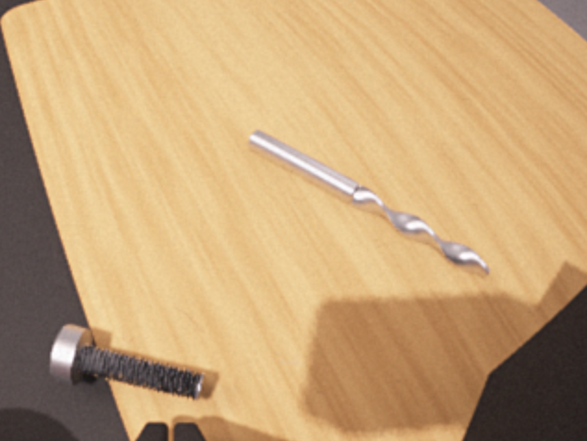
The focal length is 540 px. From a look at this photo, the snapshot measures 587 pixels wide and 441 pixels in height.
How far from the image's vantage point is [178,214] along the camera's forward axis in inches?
6.62

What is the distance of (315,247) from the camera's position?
6.62 inches

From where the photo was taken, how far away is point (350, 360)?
14.7 centimetres

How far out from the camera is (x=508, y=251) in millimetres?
180

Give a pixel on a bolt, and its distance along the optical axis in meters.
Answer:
[117, 367], 0.124 meters

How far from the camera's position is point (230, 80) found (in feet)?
0.69

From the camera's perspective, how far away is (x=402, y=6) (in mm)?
269

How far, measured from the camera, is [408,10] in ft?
0.88

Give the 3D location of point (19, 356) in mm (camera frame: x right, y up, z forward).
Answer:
(-75, -38, 133)

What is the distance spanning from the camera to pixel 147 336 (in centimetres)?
14.2
